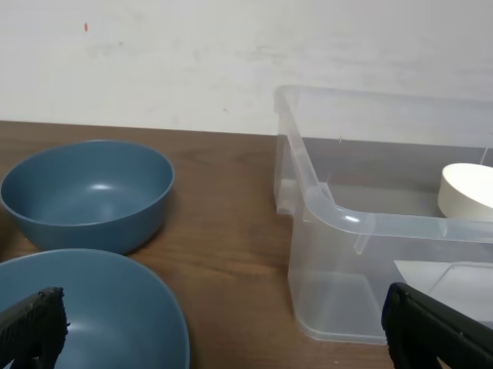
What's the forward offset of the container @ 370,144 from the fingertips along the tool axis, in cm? 34.8 cm ahead.
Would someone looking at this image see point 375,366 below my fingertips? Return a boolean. True.
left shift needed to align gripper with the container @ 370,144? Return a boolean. false
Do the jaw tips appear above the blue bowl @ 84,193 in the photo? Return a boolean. False.
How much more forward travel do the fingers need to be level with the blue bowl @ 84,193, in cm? I'd say 28.5 cm.
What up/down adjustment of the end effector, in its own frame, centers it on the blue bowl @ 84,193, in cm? Go 11.3 cm down.
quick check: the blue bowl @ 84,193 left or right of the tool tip Left, judging by the image.
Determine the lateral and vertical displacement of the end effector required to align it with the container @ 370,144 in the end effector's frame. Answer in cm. Move 20.1 cm right and 7.2 cm down.
